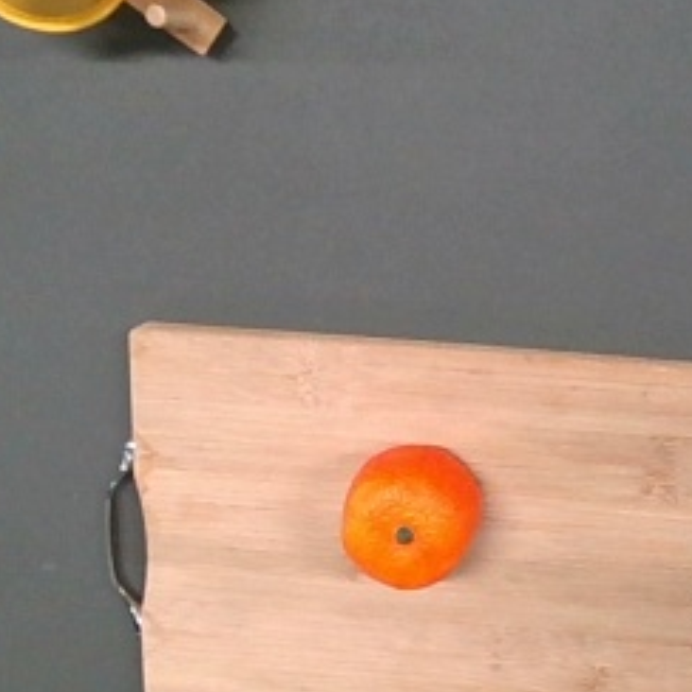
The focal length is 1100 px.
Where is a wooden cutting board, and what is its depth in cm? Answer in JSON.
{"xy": [582, 648], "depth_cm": 58.8}
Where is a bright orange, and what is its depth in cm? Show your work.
Pixel: (412, 506)
Endpoints: (412, 446), (412, 588)
Apparent size = 588 - 446 = 142 px
True size ~ 7.0 cm
Depth = focal length * true size / apparent size = 1100 * 7.0 / 142 = 54.2 cm
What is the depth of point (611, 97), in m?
0.52
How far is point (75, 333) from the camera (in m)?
0.57
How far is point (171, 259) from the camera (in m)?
0.56
